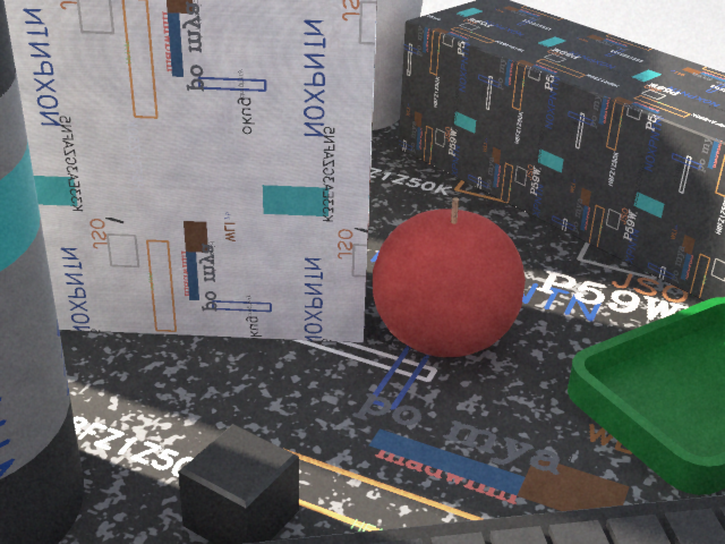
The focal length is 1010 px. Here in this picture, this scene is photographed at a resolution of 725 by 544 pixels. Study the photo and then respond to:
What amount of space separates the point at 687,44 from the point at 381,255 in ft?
8.433

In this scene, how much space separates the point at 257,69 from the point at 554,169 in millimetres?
189

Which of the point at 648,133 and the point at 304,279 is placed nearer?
the point at 304,279

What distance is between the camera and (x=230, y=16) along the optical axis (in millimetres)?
344

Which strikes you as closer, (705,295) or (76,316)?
(76,316)

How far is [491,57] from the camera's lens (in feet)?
1.622

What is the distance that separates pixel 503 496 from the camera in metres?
0.349

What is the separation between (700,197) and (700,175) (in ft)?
0.034

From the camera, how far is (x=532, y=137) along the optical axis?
49.3 cm

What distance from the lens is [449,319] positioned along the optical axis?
1.248 feet

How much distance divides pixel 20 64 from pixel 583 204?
263 millimetres

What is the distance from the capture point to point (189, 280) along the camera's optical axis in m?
0.404

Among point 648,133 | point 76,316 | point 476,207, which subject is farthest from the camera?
point 476,207

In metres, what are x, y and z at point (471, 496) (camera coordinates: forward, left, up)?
(0.348, -0.038, -0.077)

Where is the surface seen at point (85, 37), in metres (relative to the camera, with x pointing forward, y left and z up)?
(0.350, 0.096, 0.081)

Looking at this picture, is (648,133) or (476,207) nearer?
(648,133)

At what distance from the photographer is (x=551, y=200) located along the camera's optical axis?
0.499 m

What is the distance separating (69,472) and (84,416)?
0.177ft

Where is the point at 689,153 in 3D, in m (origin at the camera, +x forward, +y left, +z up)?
(0.431, -0.139, 0.050)

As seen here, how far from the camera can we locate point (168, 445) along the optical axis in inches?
14.35

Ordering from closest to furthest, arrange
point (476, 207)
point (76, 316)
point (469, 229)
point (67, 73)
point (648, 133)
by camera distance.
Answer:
point (67, 73) < point (469, 229) < point (76, 316) < point (648, 133) < point (476, 207)

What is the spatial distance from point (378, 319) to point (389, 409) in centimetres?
5.9

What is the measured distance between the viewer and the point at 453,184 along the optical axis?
1.766 ft
